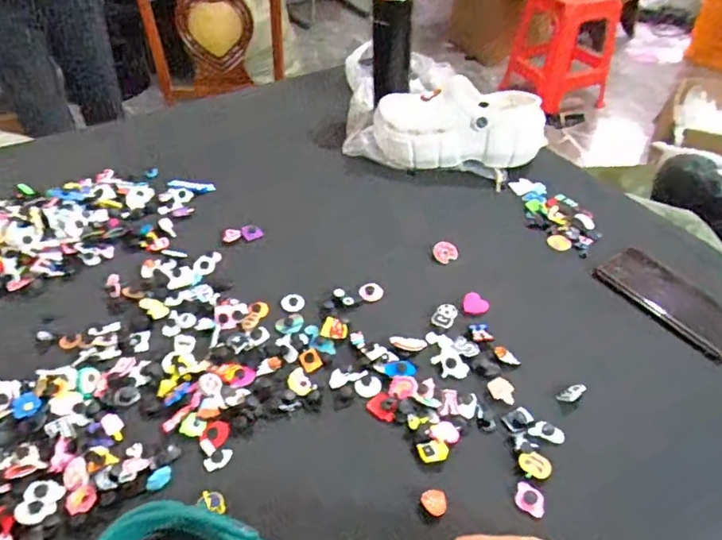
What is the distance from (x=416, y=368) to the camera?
1.766 ft

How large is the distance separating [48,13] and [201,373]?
59.45 inches

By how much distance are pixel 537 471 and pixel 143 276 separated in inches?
18.81

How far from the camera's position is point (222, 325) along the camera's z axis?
59.1cm

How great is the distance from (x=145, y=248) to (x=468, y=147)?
46.9 centimetres

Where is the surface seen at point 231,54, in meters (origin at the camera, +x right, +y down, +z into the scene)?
(-0.393, -0.657, 1.640)

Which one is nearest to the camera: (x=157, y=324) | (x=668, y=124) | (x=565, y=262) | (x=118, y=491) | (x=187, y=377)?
(x=118, y=491)

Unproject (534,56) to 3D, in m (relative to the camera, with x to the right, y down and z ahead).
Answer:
(0.832, -1.022, 2.579)

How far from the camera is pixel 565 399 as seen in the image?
0.51 m

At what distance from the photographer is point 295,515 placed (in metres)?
0.45

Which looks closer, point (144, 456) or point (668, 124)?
point (144, 456)

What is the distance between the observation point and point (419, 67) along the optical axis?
104.8 cm

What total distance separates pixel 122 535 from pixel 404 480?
0.22m

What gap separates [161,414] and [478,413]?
0.30 metres

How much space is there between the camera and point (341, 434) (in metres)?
0.49

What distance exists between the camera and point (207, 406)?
50.9 cm

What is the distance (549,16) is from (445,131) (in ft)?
6.82

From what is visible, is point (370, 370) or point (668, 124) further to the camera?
point (668, 124)

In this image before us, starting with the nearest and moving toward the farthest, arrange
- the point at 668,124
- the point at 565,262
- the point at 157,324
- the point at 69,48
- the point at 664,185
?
the point at 157,324
the point at 565,262
the point at 664,185
the point at 69,48
the point at 668,124

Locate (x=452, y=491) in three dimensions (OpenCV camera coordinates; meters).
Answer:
(0.077, 0.185, 0.450)

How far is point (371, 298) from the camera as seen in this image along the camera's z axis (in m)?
0.62

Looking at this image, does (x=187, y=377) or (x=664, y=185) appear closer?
(x=187, y=377)

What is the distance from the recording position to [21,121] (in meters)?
1.68
